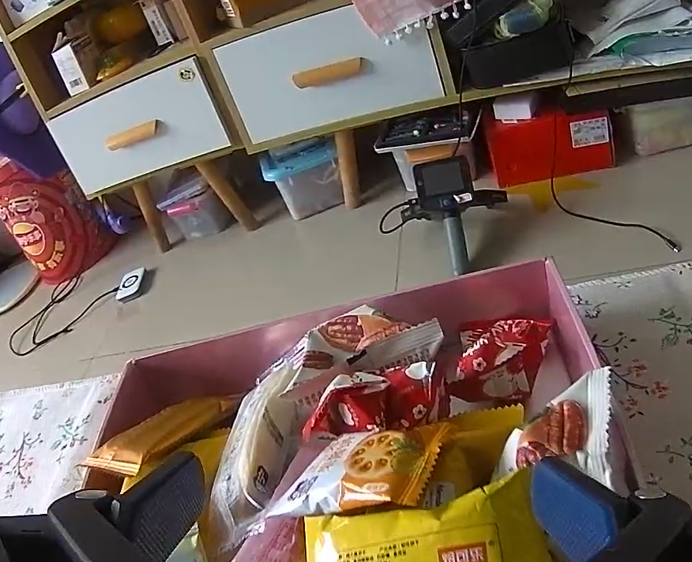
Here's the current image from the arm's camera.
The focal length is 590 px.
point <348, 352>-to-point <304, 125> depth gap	0.755 metres
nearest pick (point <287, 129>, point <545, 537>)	point <545, 537>
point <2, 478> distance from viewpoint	0.367 metres
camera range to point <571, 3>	0.881 metres
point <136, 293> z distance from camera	1.185 metres
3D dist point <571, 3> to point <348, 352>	0.884 metres
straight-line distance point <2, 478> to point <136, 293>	0.846 metres
